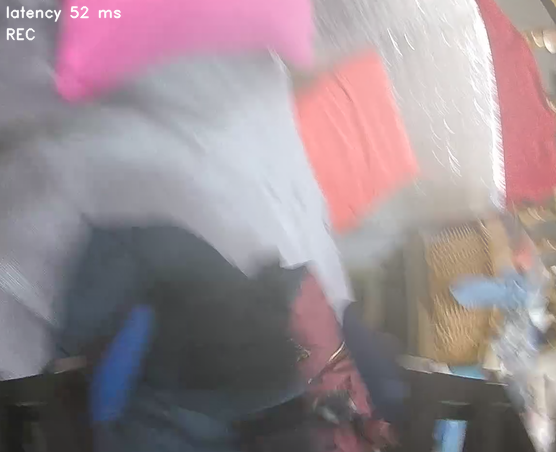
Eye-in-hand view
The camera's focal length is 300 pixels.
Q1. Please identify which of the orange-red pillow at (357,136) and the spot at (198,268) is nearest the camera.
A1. The spot at (198,268)

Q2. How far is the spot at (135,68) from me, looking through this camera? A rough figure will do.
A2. 19 centimetres

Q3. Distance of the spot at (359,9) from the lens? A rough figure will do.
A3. 60 centimetres

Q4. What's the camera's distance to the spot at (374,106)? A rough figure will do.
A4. 70 centimetres

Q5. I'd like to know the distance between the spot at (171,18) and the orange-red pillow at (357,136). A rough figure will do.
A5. 62 centimetres

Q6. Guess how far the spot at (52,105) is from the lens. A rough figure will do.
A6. 15 centimetres

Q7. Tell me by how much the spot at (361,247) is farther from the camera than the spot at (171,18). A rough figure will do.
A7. 106 centimetres

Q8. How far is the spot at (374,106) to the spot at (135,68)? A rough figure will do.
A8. 66 centimetres

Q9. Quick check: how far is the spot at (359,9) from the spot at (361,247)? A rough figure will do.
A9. 90 centimetres

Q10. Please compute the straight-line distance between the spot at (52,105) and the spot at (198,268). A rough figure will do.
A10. 19 centimetres

